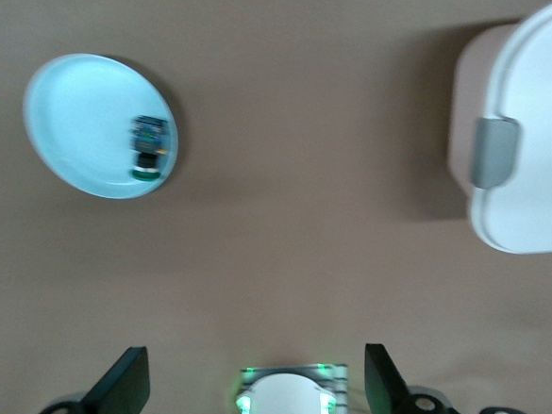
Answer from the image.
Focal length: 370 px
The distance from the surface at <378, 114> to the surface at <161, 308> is 46.5 centimeters.
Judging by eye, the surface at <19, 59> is 44.9 centimeters from the camera.
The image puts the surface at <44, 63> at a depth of 45.0 centimeters.
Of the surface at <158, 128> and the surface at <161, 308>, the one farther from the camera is the surface at <161, 308>.
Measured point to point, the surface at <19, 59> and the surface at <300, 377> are 65.5 centimeters apart.
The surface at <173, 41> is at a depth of 43.4 centimeters.
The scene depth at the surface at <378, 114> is 46.6 centimeters.
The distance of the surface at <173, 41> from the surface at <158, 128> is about 10.5 centimeters.
